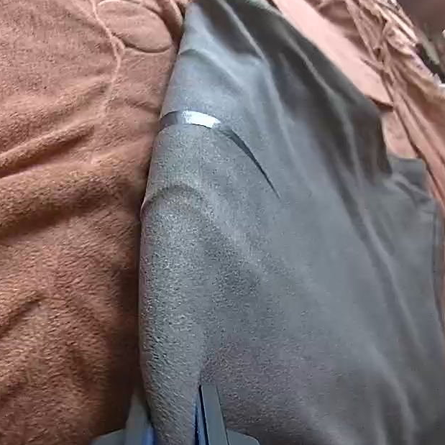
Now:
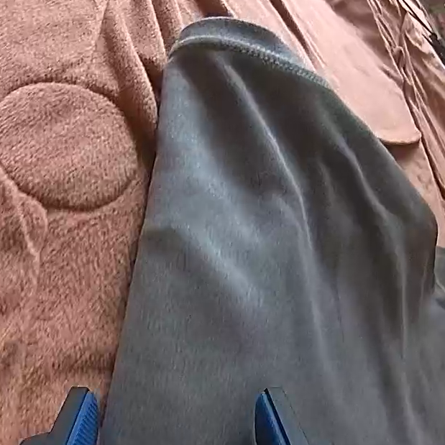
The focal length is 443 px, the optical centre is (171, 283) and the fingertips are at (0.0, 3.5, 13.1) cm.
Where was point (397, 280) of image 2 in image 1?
[346, 137]
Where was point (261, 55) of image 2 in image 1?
out of view
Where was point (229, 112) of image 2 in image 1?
[224, 23]
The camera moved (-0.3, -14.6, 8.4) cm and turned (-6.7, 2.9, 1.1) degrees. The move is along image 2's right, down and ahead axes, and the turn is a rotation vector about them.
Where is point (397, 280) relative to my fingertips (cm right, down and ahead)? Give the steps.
Match in image 1: (346, 137)
Lens distortion: too large to triangulate
Estimated depth: about 20.1 cm
Right of the camera: about 11.3 cm
Down from the camera: about -0.2 cm
From the fingertips = (right, down, depth) - fingertips = (11.3, -0.2, 20.1) - (0.0, 3.5, 13.1) = (11.3, -3.7, 7.0) cm
Would the fingertips close on that exact spot? no
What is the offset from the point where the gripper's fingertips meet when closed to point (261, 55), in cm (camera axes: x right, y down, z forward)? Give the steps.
Match in image 1: out of view, so can't triangulate
Estimated depth: about 17.1 cm
Right of the camera: about 3.9 cm
Down from the camera: about -9.9 cm
From the fingertips = (right, down, depth) - fingertips = (3.9, -9.9, 17.1) - (0.0, 3.5, 13.1) = (3.9, -13.4, 4.0) cm
Would the fingertips close on that exact spot? no
